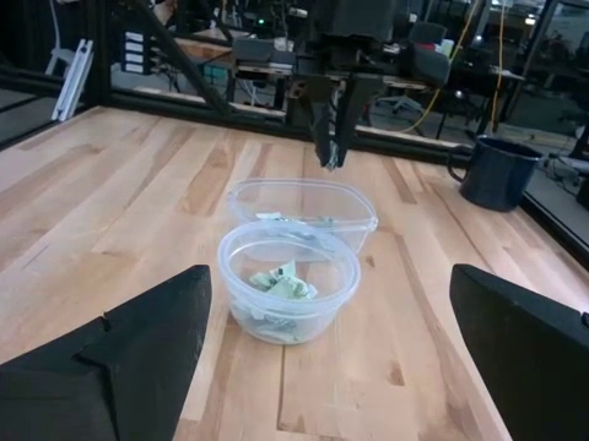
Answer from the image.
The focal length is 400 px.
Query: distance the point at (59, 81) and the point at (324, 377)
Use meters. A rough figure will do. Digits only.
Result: 0.71
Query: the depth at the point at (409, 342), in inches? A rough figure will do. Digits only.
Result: 12
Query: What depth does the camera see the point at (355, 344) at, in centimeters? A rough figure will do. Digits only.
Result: 31
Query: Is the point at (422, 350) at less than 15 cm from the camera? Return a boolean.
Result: false
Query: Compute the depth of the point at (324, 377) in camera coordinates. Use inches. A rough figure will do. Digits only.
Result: 11
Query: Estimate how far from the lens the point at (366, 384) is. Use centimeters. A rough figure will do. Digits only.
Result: 27
